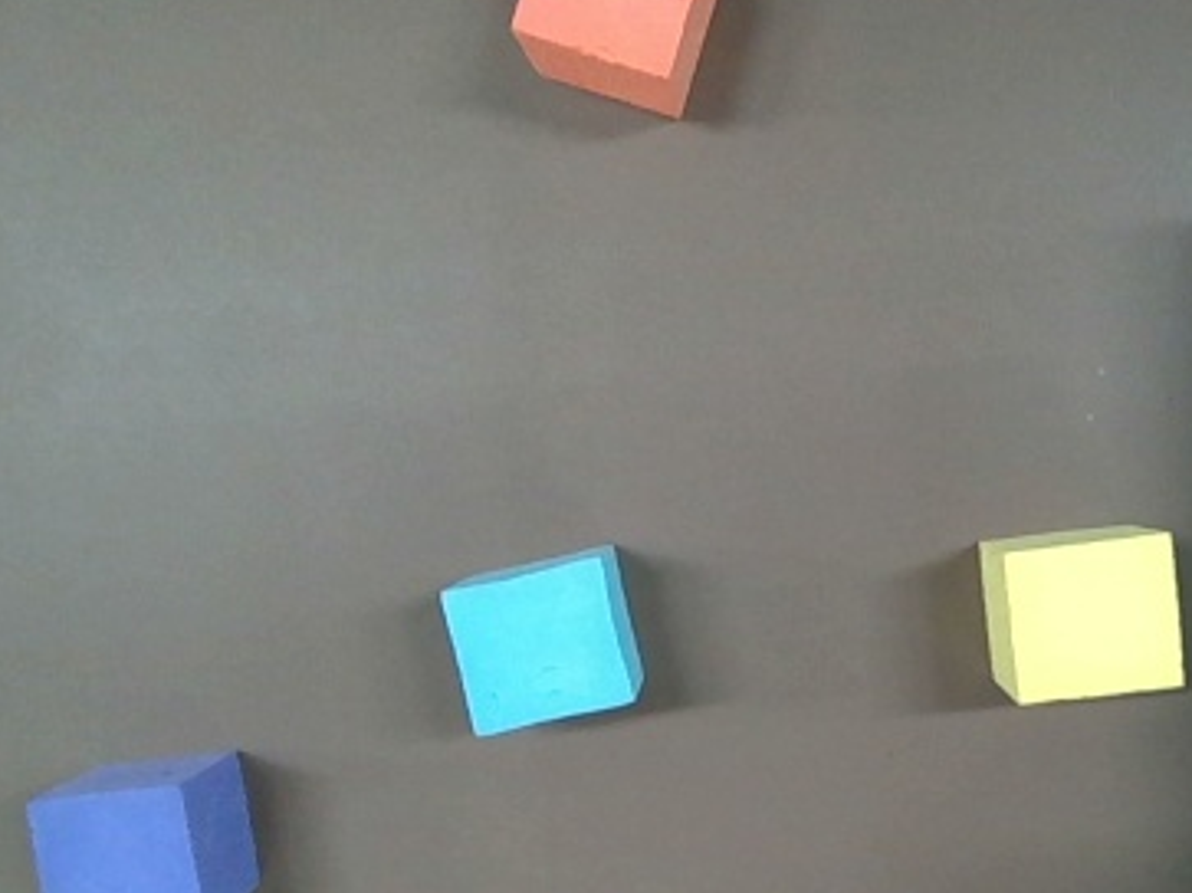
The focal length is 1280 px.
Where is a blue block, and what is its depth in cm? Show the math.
Location: (546, 648)
Edges: (458, 662), (628, 623)
Apparent size = sqrt((628 - 458)^2 + (662 - 623)^2) = 174 px
Physical size ≈ 6.6 cm
Depth = focal length * physical size / apparent size = 1280 * 6.6 / 174 = 48.6 cm
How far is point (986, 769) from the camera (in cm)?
55.0
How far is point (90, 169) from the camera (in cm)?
51.5
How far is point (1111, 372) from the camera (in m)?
0.527
